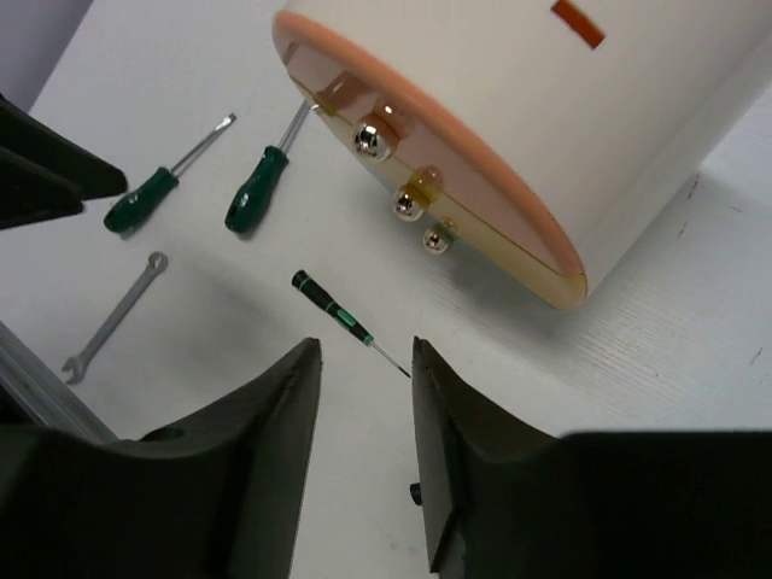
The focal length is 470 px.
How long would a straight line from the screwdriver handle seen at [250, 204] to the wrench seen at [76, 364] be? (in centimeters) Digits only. 28.8
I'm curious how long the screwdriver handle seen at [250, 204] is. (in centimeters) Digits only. 9.6
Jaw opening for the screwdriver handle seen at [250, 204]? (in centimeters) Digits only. 3.0
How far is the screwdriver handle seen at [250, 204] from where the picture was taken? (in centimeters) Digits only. 47.9
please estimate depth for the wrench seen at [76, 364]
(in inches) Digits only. 21.4
